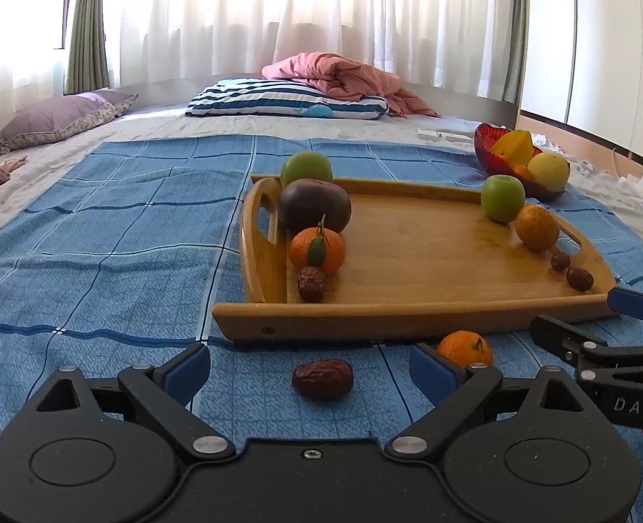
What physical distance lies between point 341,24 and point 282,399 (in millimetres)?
1710

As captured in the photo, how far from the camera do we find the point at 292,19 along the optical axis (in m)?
1.31

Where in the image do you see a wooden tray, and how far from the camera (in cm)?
[404, 312], 19.1 cm

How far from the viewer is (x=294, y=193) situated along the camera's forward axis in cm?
27.7

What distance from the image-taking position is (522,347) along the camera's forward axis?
0.20 metres

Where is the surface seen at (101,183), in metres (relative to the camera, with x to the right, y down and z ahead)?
(-0.311, -0.112, 0.399)

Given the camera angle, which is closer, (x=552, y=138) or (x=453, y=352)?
(x=453, y=352)

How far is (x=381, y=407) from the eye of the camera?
15.9cm

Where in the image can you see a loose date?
[323, 378]

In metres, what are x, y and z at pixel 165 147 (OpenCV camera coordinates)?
(-0.282, -0.209, 0.547)

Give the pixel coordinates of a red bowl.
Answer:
[490, 150]

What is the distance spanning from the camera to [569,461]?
0.04 m

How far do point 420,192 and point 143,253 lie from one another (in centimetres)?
32.3

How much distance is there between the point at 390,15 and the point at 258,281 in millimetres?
1699

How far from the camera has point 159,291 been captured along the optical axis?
22.5 centimetres

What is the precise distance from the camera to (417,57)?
1.47 m

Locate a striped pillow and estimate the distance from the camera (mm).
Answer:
(286, 98), 1023 mm

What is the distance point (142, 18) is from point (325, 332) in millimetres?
1764

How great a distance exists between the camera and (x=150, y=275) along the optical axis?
0.24 meters

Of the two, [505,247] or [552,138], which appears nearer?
[505,247]

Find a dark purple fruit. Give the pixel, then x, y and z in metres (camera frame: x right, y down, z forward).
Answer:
(313, 204), at (-0.006, -0.046, 0.275)

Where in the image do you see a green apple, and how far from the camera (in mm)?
(307, 169), 329 mm
